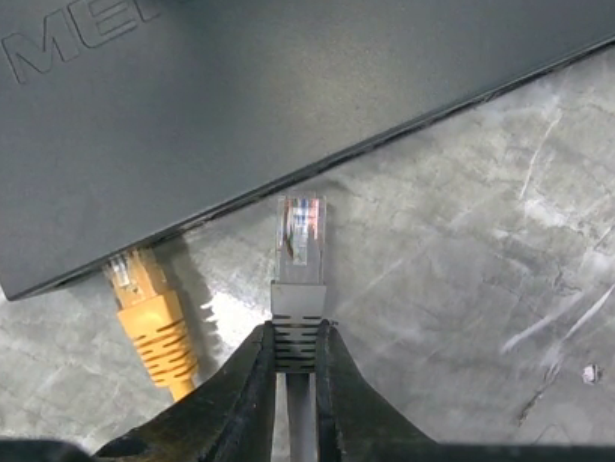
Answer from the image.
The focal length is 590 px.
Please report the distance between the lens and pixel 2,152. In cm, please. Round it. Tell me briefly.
Looks like 14cm.
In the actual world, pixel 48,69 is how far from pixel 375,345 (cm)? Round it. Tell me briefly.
Around 10cm, point to point.
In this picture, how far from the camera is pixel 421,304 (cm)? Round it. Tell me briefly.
Its depth is about 15cm.
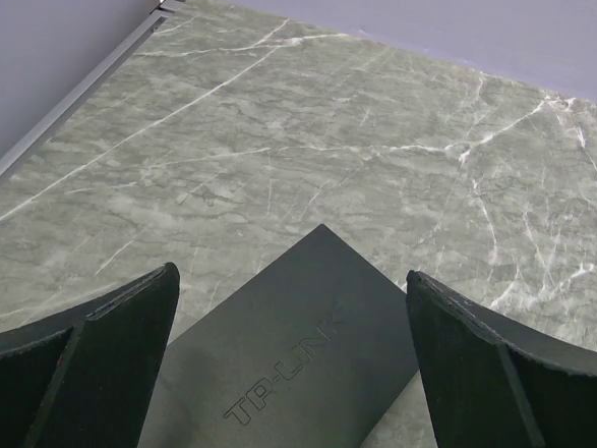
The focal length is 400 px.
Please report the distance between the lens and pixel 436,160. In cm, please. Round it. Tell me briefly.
Looks like 34cm.
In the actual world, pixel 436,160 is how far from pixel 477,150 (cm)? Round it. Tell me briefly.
Around 5cm, point to point.
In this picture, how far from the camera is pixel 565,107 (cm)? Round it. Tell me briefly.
Its depth is about 42cm.
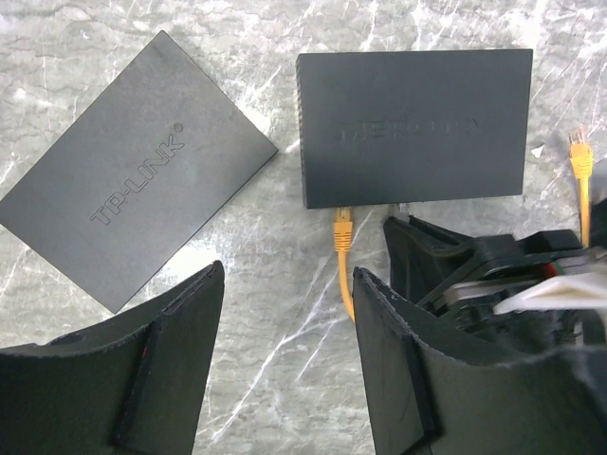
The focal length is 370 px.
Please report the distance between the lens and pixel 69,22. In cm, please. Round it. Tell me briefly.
Looks like 24cm.
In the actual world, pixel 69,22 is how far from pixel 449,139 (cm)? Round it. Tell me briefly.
Around 26cm, point to point.
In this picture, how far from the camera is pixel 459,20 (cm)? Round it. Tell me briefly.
Its depth is about 26cm.
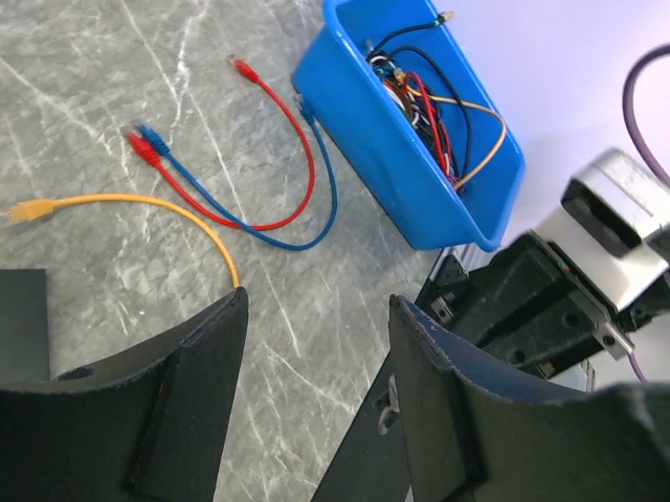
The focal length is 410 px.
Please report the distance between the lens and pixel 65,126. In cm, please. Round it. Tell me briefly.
Looks like 36cm.
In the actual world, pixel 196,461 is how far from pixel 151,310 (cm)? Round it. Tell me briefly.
Around 30cm, point to point.
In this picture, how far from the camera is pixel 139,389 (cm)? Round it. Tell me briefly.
Its depth is about 7cm.
